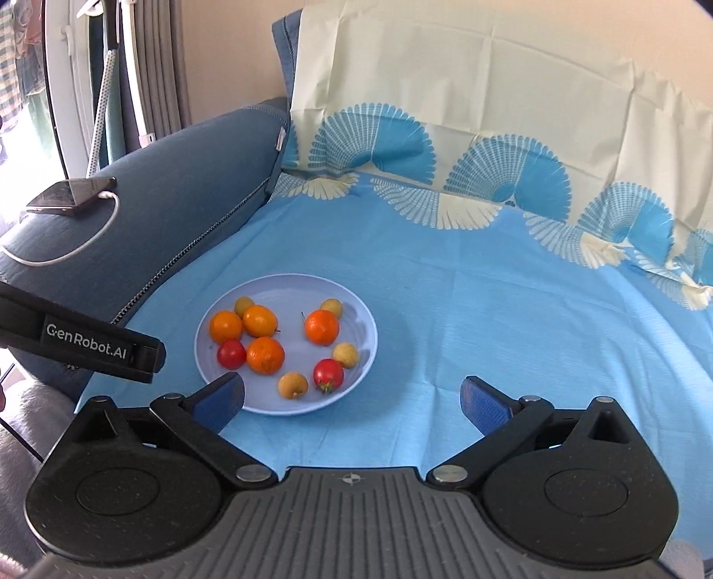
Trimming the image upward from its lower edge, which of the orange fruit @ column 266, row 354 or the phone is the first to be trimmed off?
the orange fruit

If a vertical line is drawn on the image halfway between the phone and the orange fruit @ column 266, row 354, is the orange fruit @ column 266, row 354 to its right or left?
right

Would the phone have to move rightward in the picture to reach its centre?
yes

